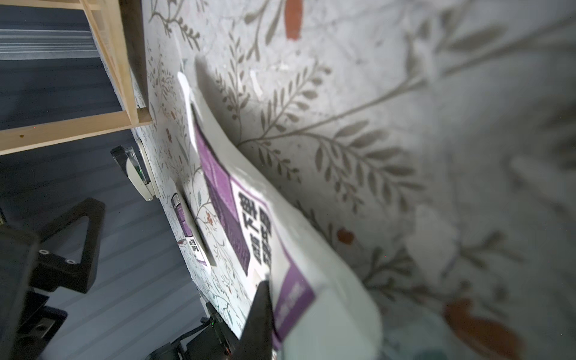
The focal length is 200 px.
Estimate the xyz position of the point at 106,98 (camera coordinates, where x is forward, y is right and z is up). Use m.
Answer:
(0.614, -0.528, 0.222)

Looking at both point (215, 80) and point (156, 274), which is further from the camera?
point (156, 274)

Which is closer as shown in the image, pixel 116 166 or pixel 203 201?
pixel 203 201

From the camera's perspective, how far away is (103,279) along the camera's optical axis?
537mm

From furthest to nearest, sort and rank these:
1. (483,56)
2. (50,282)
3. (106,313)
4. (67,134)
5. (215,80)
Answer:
(106,313) → (67,134) → (50,282) → (215,80) → (483,56)

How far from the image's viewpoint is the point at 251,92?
3.11 inches

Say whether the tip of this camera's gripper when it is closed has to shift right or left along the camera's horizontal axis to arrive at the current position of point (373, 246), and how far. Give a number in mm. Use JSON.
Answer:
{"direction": "right", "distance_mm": 26}

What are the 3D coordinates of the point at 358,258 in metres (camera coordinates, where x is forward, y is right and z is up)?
(0.063, 0.025, -0.024)

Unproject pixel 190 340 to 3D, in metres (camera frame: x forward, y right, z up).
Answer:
(0.406, -0.180, -0.307)

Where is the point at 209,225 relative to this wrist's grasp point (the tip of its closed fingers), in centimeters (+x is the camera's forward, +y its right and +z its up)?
(11.3, -7.3, 0.4)

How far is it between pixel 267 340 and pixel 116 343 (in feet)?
2.385

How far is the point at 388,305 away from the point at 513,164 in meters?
0.047

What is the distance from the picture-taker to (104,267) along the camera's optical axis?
0.543 metres

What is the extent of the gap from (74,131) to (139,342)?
0.599m

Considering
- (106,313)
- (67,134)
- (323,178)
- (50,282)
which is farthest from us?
(106,313)

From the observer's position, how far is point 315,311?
6.1cm

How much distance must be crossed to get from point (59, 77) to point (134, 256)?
51.7 cm

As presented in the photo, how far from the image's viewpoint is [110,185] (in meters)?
0.576

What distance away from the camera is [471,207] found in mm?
37

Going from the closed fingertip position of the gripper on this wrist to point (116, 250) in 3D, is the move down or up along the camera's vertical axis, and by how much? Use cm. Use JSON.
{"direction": "down", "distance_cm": 14.0}

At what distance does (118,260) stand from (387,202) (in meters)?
0.727

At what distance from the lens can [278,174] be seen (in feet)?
0.271

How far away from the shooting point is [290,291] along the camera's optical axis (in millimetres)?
69

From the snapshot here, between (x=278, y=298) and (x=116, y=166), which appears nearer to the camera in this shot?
(x=278, y=298)

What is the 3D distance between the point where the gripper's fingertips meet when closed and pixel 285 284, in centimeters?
2.7

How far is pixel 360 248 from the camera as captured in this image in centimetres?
6.1

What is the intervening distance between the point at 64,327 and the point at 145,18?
699 millimetres
